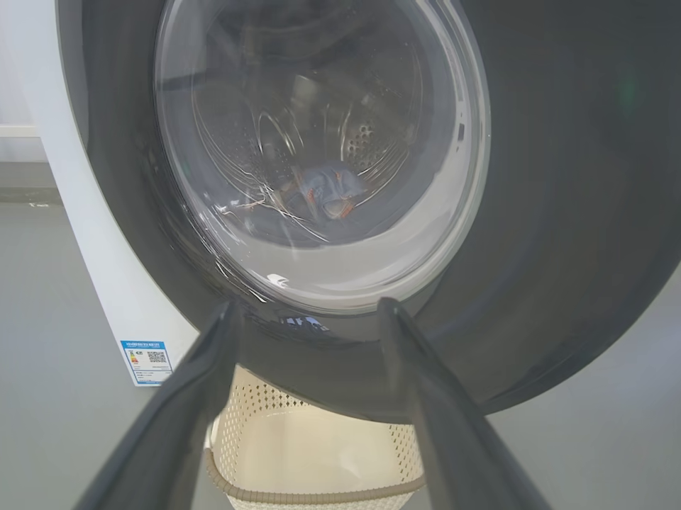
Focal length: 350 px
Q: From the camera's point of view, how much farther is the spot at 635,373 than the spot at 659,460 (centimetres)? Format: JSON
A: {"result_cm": 15.3}
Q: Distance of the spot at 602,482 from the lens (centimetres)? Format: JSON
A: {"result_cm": 52.1}
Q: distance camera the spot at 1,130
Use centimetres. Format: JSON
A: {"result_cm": 88.3}
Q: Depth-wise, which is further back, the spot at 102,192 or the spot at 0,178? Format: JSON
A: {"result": "spot at 0,178"}
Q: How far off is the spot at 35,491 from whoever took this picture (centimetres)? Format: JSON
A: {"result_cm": 43.5}
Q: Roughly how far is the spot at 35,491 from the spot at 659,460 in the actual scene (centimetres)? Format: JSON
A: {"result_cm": 92.4}
